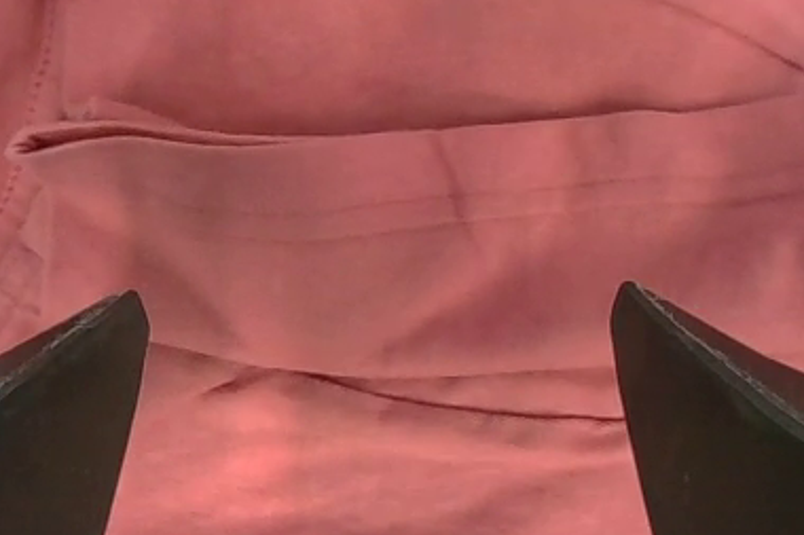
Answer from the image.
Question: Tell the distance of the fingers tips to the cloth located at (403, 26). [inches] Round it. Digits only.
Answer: 3

